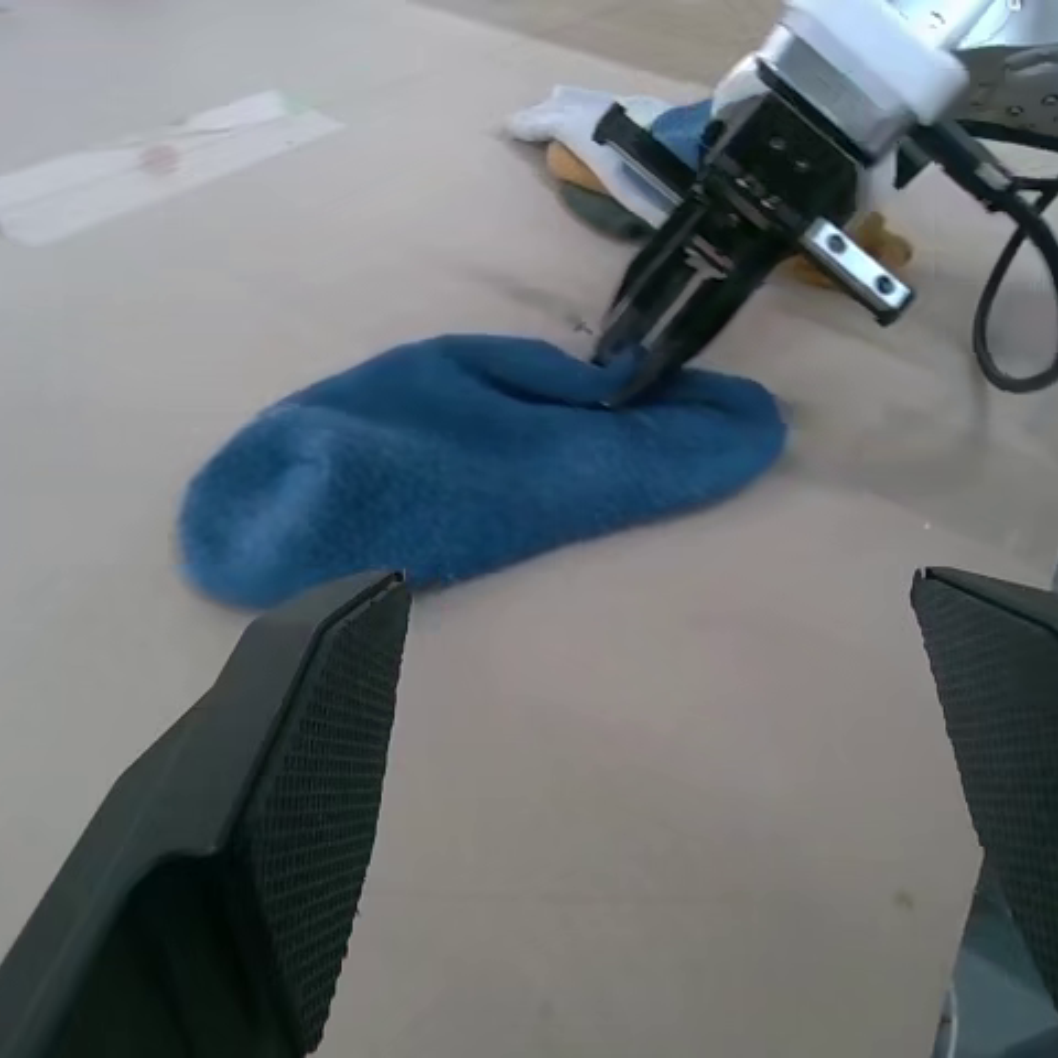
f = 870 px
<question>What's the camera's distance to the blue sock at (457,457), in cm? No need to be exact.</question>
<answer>Depth: 23 centimeters.</answer>
